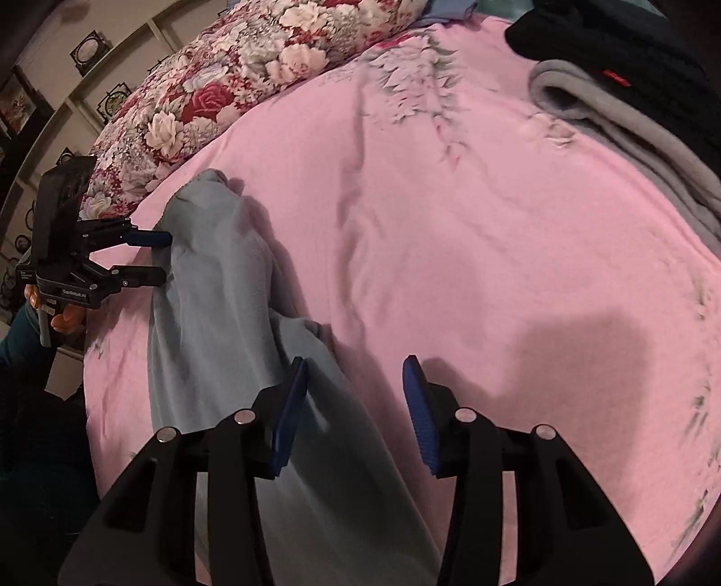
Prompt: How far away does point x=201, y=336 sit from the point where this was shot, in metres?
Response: 0.171

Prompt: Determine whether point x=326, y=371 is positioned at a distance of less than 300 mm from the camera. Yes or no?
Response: Yes

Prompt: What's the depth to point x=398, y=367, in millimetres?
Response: 138

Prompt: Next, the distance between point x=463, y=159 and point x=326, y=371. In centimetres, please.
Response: 16.9

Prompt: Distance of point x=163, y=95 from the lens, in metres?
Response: 0.272

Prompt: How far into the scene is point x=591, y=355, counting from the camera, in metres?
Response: 0.104

